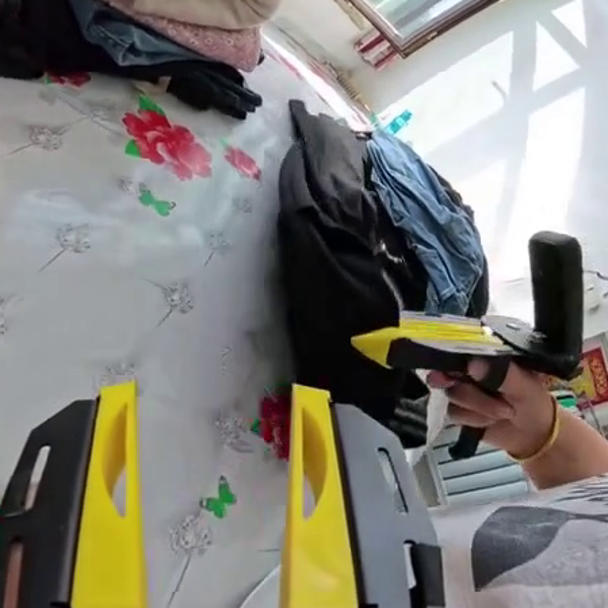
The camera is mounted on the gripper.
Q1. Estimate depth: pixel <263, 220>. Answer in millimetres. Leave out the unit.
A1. 533

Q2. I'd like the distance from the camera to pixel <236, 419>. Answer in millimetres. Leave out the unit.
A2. 319

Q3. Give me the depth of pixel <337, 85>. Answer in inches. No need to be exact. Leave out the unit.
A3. 74

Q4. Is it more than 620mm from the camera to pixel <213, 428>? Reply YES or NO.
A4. NO.

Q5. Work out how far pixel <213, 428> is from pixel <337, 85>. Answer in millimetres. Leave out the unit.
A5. 2030

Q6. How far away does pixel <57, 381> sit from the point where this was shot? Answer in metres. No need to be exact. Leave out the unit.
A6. 0.21

